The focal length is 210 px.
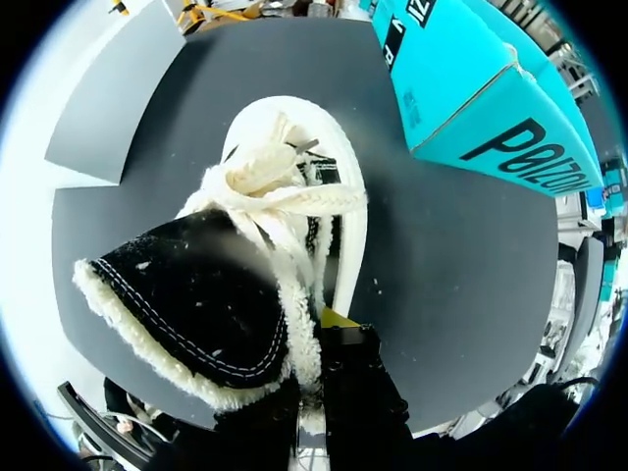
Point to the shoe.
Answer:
(211, 294)

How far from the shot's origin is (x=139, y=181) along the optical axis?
7.37 inches

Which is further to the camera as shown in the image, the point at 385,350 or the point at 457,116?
the point at 385,350

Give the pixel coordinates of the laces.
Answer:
(280,181)

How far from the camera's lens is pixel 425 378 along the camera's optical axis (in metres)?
0.180

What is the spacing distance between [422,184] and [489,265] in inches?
5.43

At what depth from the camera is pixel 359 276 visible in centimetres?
18.6

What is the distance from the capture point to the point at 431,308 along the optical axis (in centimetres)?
18.4

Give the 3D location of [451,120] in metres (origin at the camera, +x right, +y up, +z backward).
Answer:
(0.103, 0.085, -0.114)

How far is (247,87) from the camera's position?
0.640 ft

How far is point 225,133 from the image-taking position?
19.1cm

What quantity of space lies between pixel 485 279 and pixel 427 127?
19.0cm

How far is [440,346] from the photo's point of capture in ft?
0.597

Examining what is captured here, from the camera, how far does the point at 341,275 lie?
18.1 cm

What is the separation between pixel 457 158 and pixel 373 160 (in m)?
0.095

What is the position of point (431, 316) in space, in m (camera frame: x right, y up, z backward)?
(0.124, -0.090, -0.184)

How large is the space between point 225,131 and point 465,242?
0.292m
